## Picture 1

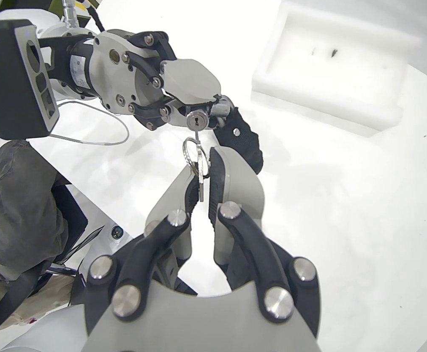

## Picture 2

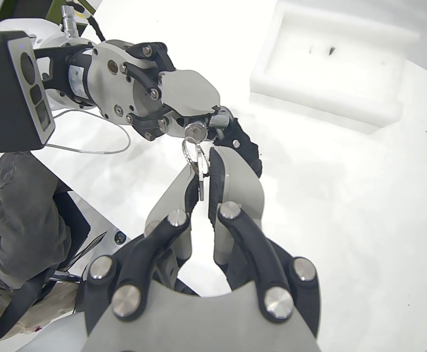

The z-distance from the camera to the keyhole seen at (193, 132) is 15.7 centimeters.
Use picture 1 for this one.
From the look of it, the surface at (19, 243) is 43.8 centimeters from the camera.
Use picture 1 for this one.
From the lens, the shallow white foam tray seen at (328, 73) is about 35.5 centimeters away.
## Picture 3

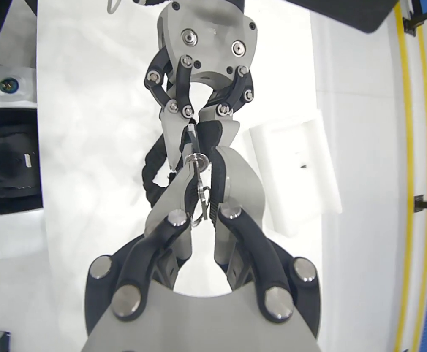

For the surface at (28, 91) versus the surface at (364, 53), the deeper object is the surface at (364, 53).
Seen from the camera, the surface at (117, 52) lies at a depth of 35.7 centimeters.
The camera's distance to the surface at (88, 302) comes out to 6.3 centimeters.
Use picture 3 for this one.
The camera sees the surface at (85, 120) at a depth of 35.4 centimeters.
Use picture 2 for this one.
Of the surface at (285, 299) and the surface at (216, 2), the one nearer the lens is the surface at (285, 299).
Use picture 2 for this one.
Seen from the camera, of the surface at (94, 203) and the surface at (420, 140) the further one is the surface at (94, 203).
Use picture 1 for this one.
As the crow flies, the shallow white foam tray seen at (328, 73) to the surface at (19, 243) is 74.6 centimeters.
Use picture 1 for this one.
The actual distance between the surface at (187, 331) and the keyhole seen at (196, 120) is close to 15.3 centimeters.
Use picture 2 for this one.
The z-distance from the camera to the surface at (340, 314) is 37.1 centimeters.
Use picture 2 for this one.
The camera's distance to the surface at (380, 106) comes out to 32.8 centimeters.
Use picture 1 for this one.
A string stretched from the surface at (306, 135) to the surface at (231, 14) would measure 30.4 centimeters.
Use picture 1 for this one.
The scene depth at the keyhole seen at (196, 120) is 17.7 centimeters.
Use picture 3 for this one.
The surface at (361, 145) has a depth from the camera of 138.6 centimeters.
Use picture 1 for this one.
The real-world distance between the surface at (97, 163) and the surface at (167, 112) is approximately 37.0 centimeters.
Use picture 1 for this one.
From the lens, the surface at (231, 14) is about 40.0 centimeters away.
